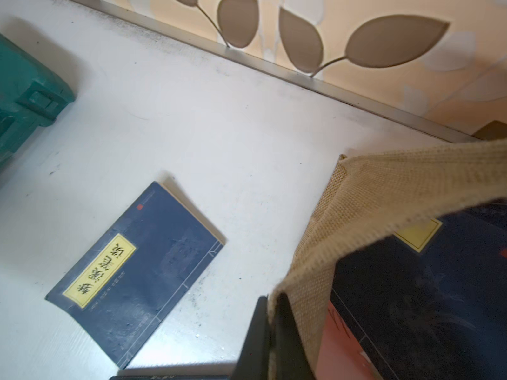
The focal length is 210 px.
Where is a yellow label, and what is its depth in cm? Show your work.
Pixel: (117, 251)
Edge pixels: (91, 263), (109, 279)
Span in the image = sqrt((109 - 91)^2 + (279 - 263)^2) = 24 px
Actual span: about 3.2 cm
Distance from the camera = focal length * actual span / span in the image = 210 * 3.2 / 24 = 28.0 cm
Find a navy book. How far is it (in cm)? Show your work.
Pixel: (125, 284)
Edge pixels: (100, 238), (174, 305)
Span in the image = sqrt((174 - 100)^2 + (305 - 238)^2) = 100 px
Actual span: about 13.3 cm
Distance from the camera = focal length * actual span / span in the image = 210 * 13.3 / 100 = 27.9 cm
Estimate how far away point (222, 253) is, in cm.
30.4
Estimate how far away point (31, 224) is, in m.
0.316
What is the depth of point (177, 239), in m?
0.296
